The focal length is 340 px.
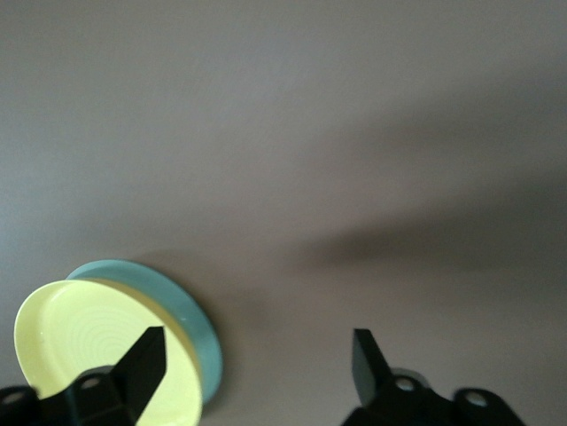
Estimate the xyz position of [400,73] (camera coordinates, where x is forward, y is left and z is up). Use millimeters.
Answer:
(211, -71, 87)

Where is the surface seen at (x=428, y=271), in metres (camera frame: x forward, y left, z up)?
(0.242, -0.101, -0.040)

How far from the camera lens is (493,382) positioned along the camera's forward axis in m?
0.253

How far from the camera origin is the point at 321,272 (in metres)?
0.264

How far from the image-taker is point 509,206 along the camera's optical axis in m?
0.217

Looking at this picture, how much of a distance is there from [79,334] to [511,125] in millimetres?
387

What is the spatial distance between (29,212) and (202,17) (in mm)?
244

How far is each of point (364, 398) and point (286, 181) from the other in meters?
0.157

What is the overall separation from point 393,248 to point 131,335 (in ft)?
0.780

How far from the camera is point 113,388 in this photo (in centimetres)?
10.8

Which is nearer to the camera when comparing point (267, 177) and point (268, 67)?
point (268, 67)

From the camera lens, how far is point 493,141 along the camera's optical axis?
20.9 cm

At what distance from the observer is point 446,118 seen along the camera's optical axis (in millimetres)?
212

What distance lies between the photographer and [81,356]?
328mm

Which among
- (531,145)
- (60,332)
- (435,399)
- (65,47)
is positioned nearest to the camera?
(435,399)

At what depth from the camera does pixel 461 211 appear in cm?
22.5

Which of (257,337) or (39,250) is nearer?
(257,337)

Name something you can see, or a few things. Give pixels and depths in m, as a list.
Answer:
- yellow plate (89,346): 0.321 m
- green plate (190,314): 0.287 m
